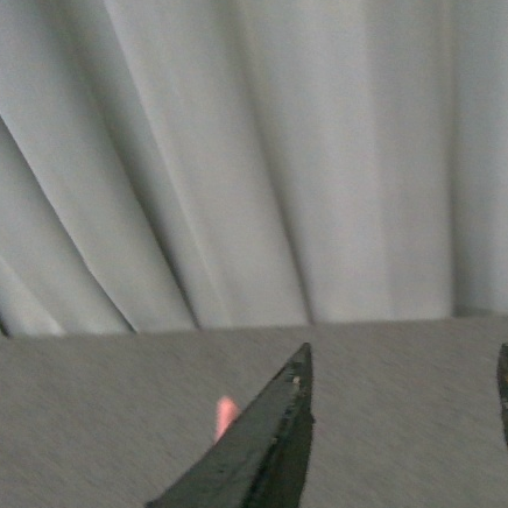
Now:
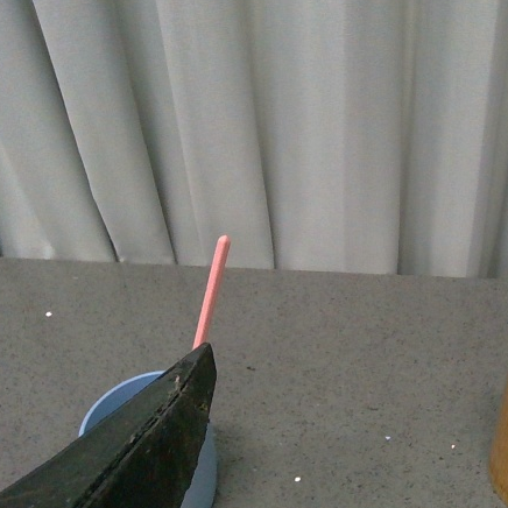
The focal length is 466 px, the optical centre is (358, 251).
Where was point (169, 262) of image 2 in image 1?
[189, 327]
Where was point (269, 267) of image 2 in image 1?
[304, 322]
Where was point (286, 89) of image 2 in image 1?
[296, 121]
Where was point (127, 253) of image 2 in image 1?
[141, 321]
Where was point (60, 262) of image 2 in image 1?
[71, 338]
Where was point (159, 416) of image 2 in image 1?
on the gripper
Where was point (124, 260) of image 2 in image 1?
[139, 329]
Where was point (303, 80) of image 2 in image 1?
[317, 110]
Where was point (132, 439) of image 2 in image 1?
on the gripper
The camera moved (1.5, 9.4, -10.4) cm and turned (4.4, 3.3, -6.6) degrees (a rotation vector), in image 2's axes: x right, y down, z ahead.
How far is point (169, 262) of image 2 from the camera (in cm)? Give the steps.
Same point in image 1: (189, 327)
Lens distortion: small
Without the rotation = (189, 327) rotated by (-4.4, -3.3, 6.6) degrees = (145, 344)
Parallax in y = 344 - 262 = 82 px
Pixels from centre = 344 - 251 = 93 px
Depth = (focal length * move down - pixels from centre * move ahead) / parallax = (466 * 9.4 - 93 * (-10.4)) / 82 = (4380.4 - (-967.2)) / 82 = 5347.6 / 82 = 65.2 cm
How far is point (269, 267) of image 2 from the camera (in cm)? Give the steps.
Same point in image 1: (304, 322)
Lens distortion: small
Without the rotation = (304, 322) rotated by (-4.4, -3.3, 6.6) degrees = (266, 351)
Parallax in y = 351 - 267 = 84 px
Pixels from centre = 351 - 251 = 100 px
Depth = (focal length * move down - pixels from centre * move ahead) / parallax = (466 * 9.4 - 100 * (-10.4)) / 84 = (4380.4 - (-1040)) / 84 = 5420.4 / 84 = 64.5 cm
